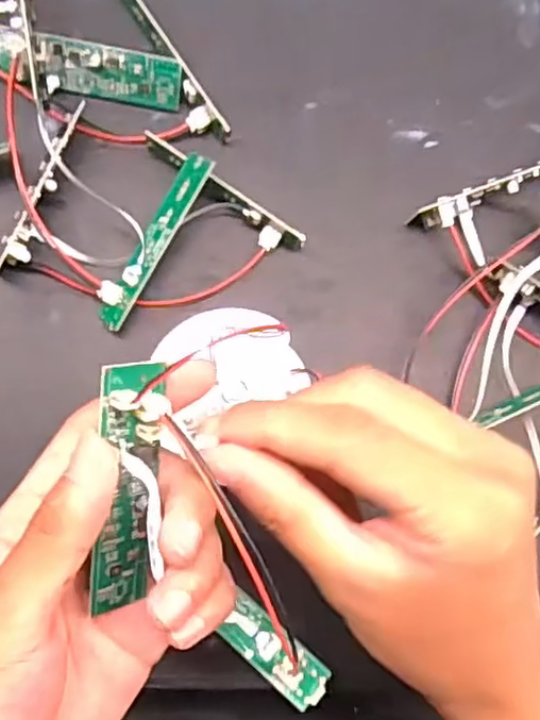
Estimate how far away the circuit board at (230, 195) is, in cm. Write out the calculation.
Edge pixels: (146, 131), (304, 246)
Real span ≈ 8.8 cm
Span in pixels = √((304 − 146)² + (246 − 131)²) = 195 px
Focal length ≈ 700 px
Depth = focal length × real span ÷ span in pixels = 700 × 8.8 ÷ 195 = 31.6 cm
